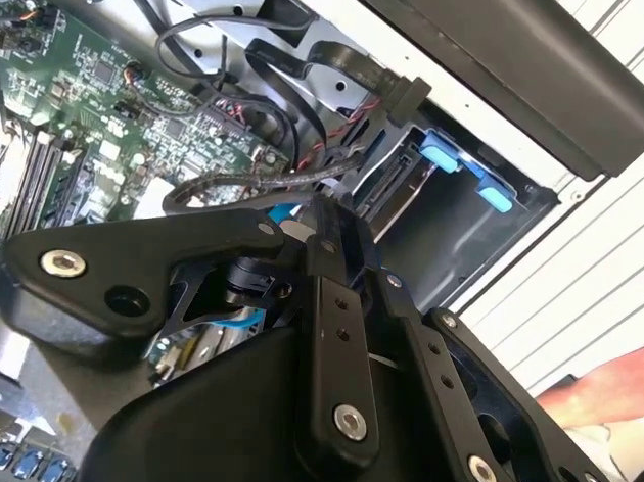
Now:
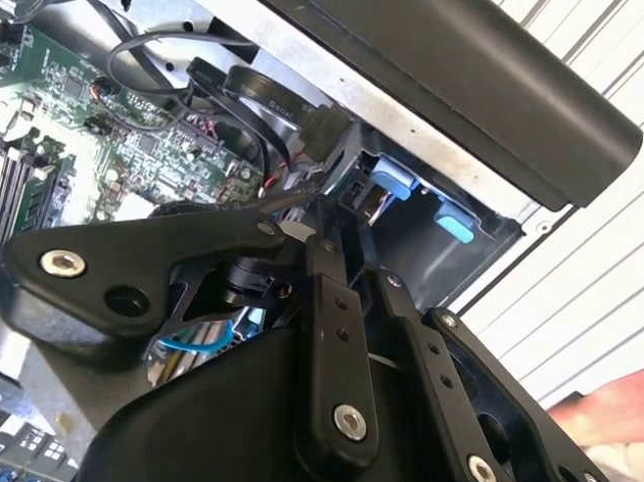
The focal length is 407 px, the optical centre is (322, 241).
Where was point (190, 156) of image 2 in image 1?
[218, 141]
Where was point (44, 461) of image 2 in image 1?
hidden
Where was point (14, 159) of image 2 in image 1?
[43, 143]
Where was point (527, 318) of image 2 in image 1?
[533, 299]
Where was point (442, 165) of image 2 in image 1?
[489, 138]
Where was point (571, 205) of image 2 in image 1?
[604, 175]
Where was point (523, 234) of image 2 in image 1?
[559, 203]
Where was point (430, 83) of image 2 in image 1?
[486, 61]
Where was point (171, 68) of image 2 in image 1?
[199, 55]
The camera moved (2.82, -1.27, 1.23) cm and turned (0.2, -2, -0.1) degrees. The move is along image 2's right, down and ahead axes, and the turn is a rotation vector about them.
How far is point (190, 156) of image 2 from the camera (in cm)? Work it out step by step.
In image 1: (218, 141)
Lens distortion: small
Corrected for the turn = (218, 141) rotated by (-0.2, 2, 0.1) degrees = (233, 143)
Parallax in x = 233 - 190 = 43 px
Pixels from centre = 233 - 322 = -89 px
Depth = (focal length * move right - pixels from centre * move ahead) / parallax = (407 * 2.82 - (-89) * 1.23) / 43 = (1147.74 - (-109.47)) / 43 = 1257.21 / 43 = 29.2 cm
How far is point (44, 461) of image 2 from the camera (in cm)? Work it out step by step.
In image 1: hidden, so can't triangulate
Estimated depth ≈ 33.9 cm
